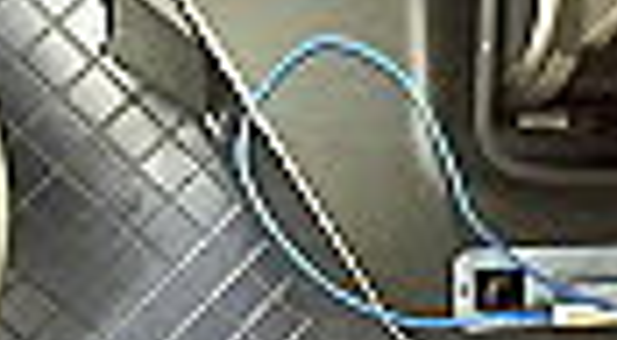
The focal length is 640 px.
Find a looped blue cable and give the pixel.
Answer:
(436, 145)

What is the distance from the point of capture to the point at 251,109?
395 mm

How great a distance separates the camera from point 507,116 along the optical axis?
1.545 ft

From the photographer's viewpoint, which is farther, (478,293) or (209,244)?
(209,244)

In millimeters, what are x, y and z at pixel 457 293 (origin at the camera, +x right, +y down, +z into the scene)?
(102, 85, 423)

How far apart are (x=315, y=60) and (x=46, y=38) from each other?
0.392m

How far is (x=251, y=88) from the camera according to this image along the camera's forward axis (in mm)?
398

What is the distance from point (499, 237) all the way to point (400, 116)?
4.30 inches

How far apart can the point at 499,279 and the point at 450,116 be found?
0.387 ft

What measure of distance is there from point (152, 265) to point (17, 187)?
15.7 centimetres

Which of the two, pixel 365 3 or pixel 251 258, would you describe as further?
pixel 251 258

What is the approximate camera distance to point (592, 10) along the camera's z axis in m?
0.332

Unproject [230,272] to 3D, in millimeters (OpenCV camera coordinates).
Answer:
(-87, 118, 726)

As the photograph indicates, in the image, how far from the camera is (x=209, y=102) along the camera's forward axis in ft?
1.581

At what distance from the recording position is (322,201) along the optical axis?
1.354 feet

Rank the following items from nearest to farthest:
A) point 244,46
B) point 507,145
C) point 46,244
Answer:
1. point 244,46
2. point 507,145
3. point 46,244

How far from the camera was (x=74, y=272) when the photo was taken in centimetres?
69.5

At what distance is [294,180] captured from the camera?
0.408m
